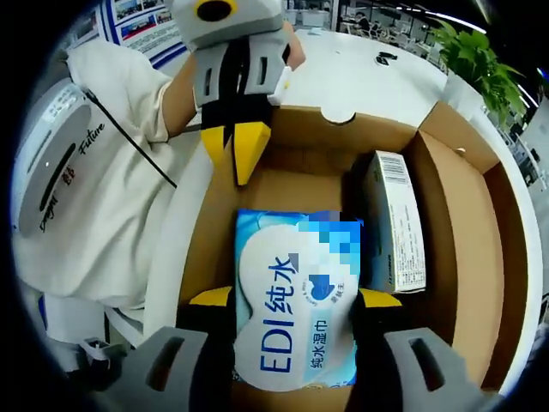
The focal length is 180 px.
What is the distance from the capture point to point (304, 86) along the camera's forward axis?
1.027ft

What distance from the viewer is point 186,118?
24.5 cm

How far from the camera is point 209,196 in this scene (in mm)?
99

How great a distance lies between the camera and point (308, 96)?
292 mm

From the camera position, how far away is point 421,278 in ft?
0.300

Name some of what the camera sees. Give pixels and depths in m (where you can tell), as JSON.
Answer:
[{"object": "white table", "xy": [343, 85], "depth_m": 0.322}, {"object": "open cardboard shoe box", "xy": [455, 215]}, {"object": "white shirt", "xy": [104, 198]}, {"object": "potted plant", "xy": [473, 61]}, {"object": "white carton", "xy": [394, 222], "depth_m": 0.112}]

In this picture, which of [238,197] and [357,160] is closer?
[238,197]

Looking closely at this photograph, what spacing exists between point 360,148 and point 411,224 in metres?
0.083

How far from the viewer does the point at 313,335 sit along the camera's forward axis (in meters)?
0.085

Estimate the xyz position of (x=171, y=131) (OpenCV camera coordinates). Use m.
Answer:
(-0.214, -0.141, 0.254)

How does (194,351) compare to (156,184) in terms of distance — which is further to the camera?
(156,184)

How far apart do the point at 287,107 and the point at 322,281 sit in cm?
13.0

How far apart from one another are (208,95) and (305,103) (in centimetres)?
21.8

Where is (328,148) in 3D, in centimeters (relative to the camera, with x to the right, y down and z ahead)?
(3.8, -5.7, 16.2)

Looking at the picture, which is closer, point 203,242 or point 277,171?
point 203,242

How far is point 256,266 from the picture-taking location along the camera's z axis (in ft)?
0.342

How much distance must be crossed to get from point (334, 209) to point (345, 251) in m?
0.081

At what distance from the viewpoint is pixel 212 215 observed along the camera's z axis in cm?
10.5
